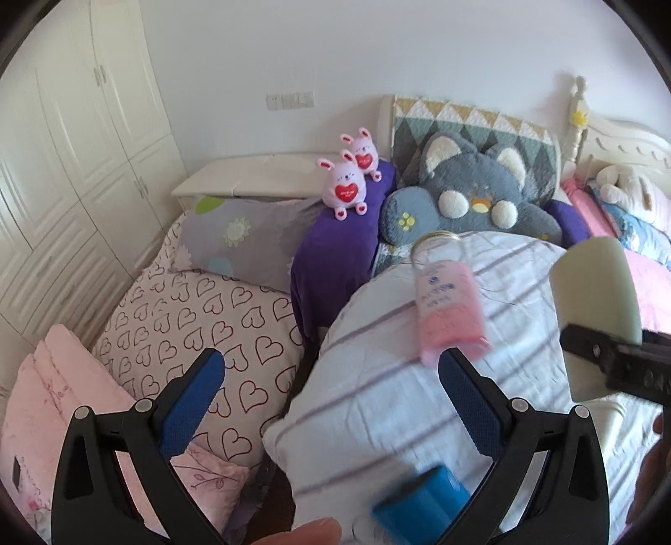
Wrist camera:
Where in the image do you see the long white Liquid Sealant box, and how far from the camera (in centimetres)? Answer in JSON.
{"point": null, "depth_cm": null}
The grey cat plush: more than 90 centimeters from the lens or not? Answer in JSON.
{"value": false}
Estimate depth: the spot at pixel (400, 227). Report lengths in centimetres. No need to be exact. Answer in JSON.
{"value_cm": 75}
